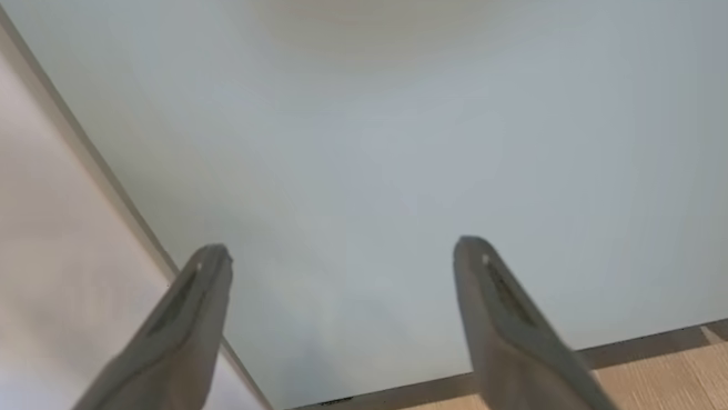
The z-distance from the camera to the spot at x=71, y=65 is 0.234 metres.
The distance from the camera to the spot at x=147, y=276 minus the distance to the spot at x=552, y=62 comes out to 0.072 metres.
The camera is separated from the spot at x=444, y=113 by 0.278 metres.
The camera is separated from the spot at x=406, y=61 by 0.255 metres.
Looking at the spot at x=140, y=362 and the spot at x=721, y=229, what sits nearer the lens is the spot at x=140, y=362.
